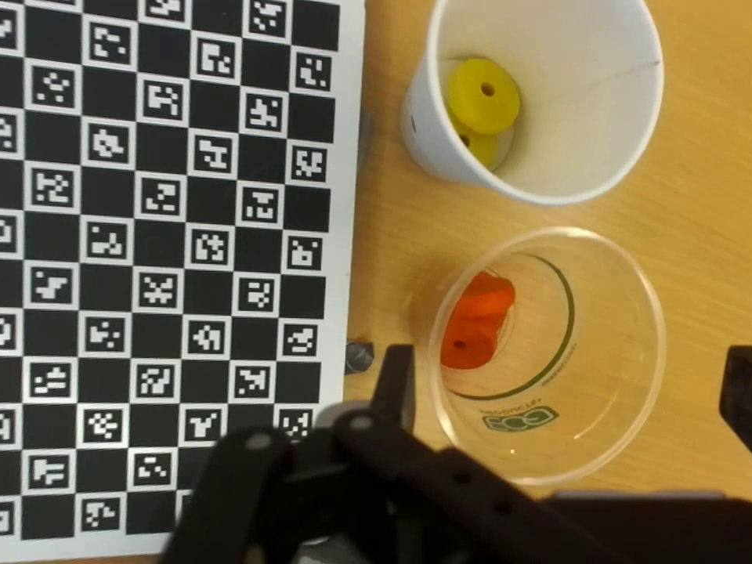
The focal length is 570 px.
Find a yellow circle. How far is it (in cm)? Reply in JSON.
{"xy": [482, 95], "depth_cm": 27.1}
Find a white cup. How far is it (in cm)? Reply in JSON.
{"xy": [576, 52], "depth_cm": 22.7}
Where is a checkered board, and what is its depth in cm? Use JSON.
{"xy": [159, 112], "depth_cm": 23.5}
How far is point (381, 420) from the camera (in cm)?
11.6
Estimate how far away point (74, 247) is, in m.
0.23
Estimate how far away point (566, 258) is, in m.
0.24
